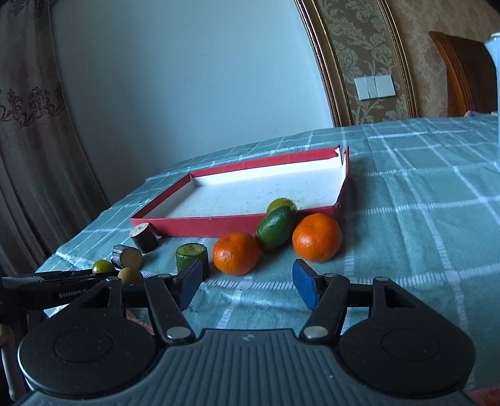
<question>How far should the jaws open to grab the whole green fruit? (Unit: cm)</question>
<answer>3 cm</answer>
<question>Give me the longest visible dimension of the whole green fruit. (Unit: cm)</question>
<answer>5 cm</answer>
